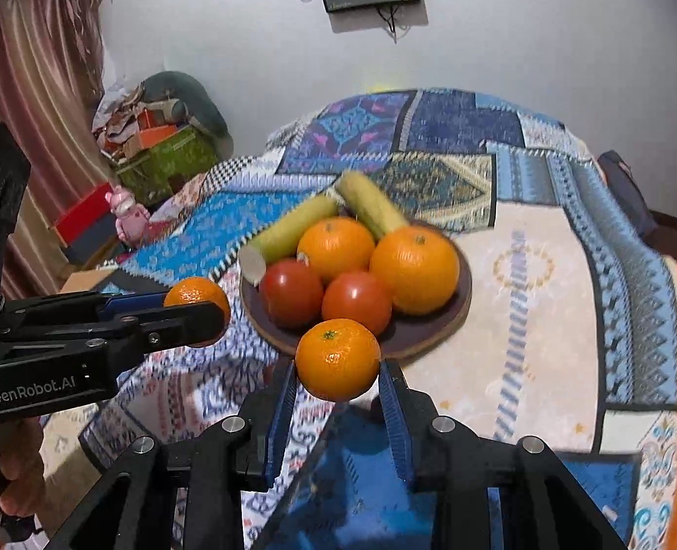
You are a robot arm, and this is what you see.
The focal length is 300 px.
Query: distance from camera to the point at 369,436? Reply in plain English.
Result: Depth: 0.158 m.
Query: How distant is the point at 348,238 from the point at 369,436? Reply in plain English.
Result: 0.141 m
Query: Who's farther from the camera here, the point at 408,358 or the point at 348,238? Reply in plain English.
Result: The point at 348,238 is further.
